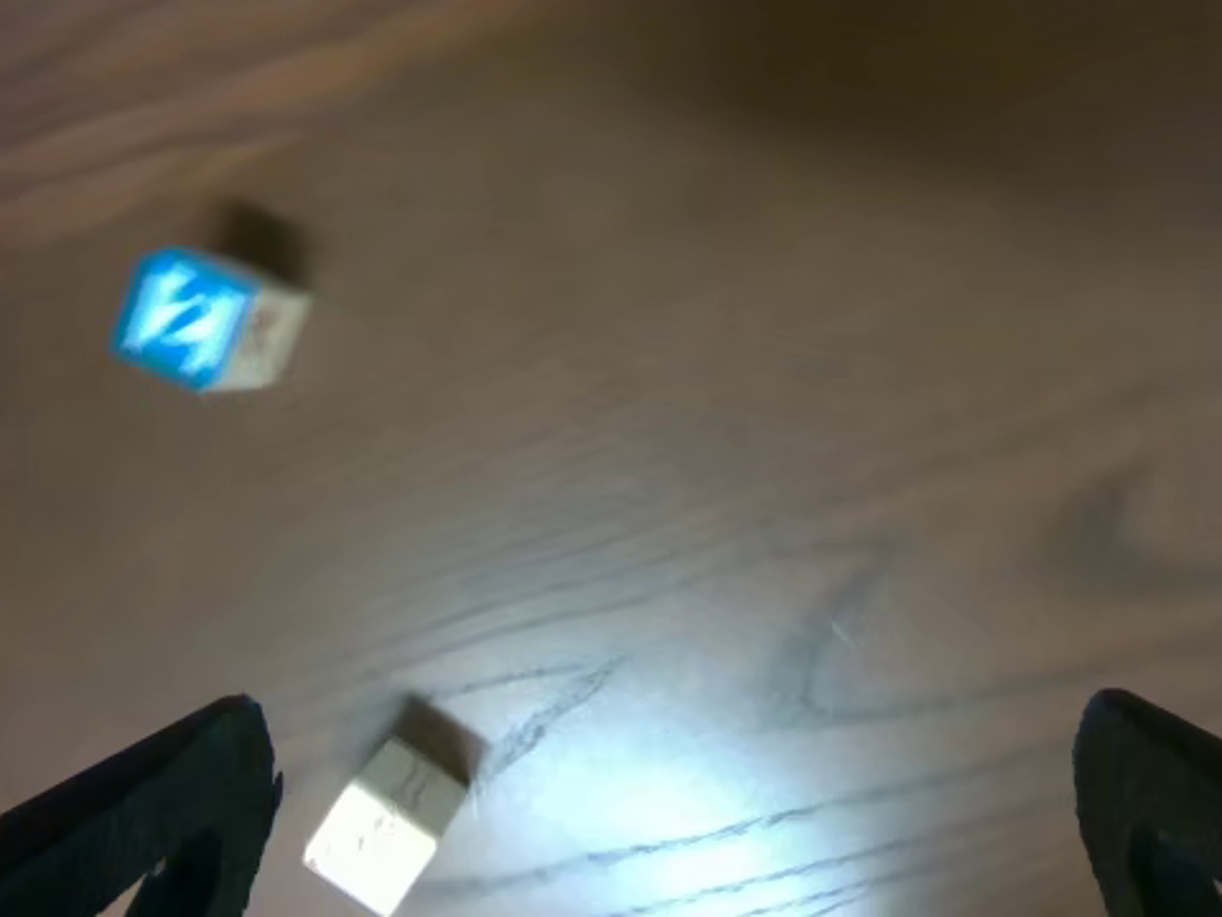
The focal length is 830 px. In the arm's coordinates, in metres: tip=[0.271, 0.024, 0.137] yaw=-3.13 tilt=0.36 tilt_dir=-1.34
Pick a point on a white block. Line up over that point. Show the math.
White block: at (388, 813)
Where the gripper would land: (706, 535)
Offset right in the image ≈ -0.088 m
Offset up in the image ≈ -0.076 m
Image right, in the arm's axes = (cos(yaw), sin(yaw)) = (cos(-3.13), sin(-3.13)) = (-1.000, -0.012)
Image up, in the arm's axes = (-sin(yaw), cos(yaw)) = (0.012, -1.000)
Move = offset right × image right + offset up × image up = -0.088 × (-1.000, -0.012) + (-0.076) × (0.012, -1.000) = (0.087, 0.077) m
Goal = tip + move = (0.271, 0.024) + (0.087, 0.077) = (0.358, 0.101) m
Length of the move = √(0.087² + 0.077²) = 0.116 m
Lined up to begin with (within 0.02 m)? 0.116 ≥ 0.02, so no
